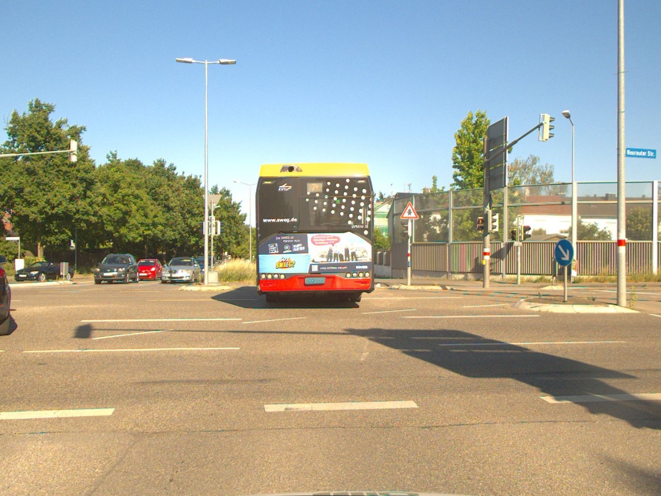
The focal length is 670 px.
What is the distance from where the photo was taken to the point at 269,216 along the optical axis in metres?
13.8

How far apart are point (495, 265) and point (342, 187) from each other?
2742 centimetres

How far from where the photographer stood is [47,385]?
23.6ft

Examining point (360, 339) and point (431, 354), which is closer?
point (431, 354)

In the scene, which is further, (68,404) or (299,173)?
(299,173)

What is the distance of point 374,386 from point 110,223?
61427 millimetres

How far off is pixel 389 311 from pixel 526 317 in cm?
278

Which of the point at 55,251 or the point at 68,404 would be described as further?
the point at 55,251

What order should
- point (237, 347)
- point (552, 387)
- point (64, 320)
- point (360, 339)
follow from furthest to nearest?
point (64, 320)
point (360, 339)
point (237, 347)
point (552, 387)

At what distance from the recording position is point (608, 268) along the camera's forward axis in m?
35.7

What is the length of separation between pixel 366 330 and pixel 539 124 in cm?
1467

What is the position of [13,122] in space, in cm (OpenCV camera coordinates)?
(-2647, -997, 5561)

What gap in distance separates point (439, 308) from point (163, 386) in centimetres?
865

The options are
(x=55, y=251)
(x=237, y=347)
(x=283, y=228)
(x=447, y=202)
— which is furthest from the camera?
(x=55, y=251)

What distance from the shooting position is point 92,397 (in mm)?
6799

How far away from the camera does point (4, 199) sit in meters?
52.0

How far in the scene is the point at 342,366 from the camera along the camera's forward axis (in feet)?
27.2

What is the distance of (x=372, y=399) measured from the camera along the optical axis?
668 cm

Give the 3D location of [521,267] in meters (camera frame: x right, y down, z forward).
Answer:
(11.02, 1.09, 38.36)

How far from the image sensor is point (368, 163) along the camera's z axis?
14.1 m

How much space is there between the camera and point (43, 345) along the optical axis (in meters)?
9.80

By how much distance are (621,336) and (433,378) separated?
4750mm

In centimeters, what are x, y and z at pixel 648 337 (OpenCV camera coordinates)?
(509, 136, 1068)
